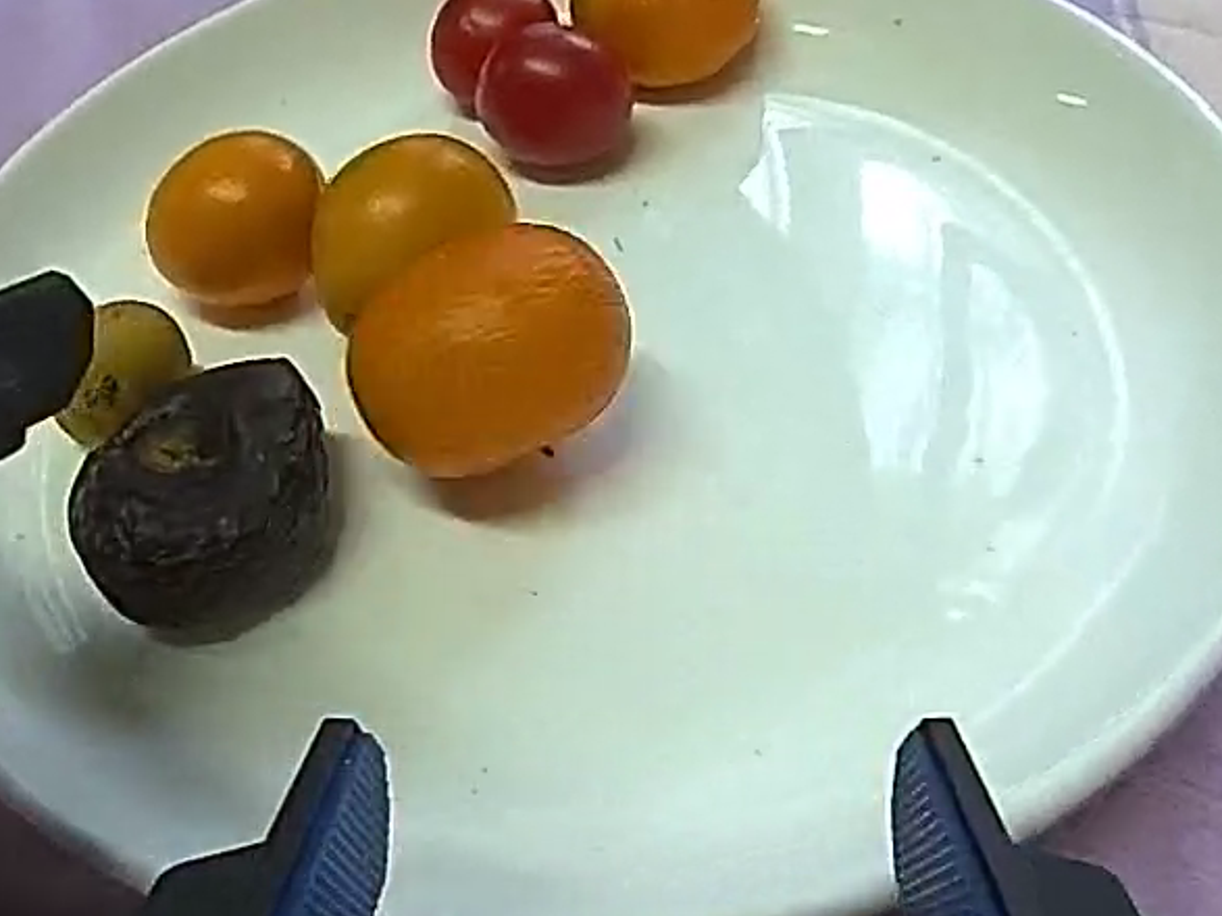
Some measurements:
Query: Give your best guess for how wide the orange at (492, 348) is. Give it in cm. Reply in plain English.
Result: The width of the orange at (492, 348) is 4.4 centimetres.
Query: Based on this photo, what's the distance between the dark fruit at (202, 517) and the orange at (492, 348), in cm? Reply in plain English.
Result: A straight line from the dark fruit at (202, 517) to the orange at (492, 348) would be 5.1 centimetres long.
